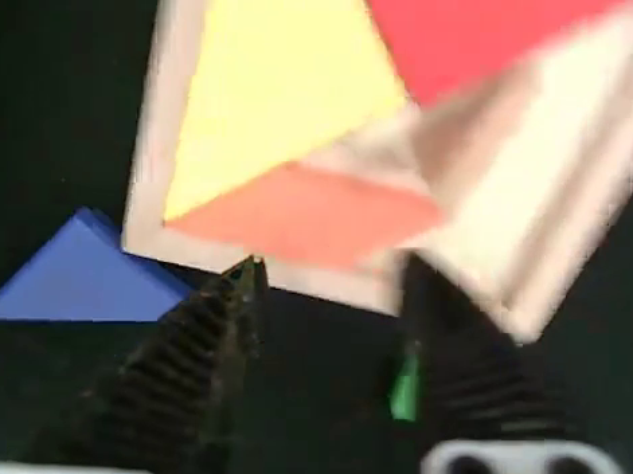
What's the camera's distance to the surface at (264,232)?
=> 0.171 m.
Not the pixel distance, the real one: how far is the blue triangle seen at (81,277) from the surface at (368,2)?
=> 0.110 m.
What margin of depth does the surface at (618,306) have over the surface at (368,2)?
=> 0.071 m.
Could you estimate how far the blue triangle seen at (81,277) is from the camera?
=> 0.176 m.
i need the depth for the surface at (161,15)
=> 0.150 m.
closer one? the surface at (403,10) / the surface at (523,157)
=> The surface at (403,10).
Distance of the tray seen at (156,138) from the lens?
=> 0.153 m.
